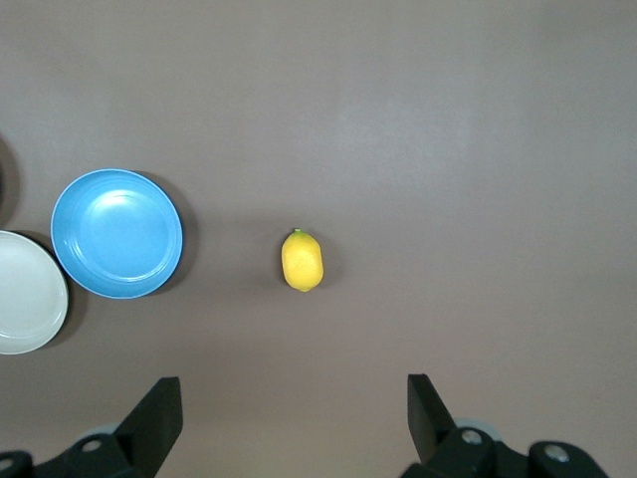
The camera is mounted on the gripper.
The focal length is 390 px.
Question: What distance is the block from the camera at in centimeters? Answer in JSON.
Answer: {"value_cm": null}

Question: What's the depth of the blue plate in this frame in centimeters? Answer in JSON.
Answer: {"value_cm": 59.4}

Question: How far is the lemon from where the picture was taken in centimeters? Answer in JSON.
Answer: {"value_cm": 54.4}

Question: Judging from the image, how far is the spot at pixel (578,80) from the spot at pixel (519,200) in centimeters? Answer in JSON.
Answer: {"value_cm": 19.0}

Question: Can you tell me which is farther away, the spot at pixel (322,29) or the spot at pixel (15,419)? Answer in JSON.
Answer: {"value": "spot at pixel (15,419)"}

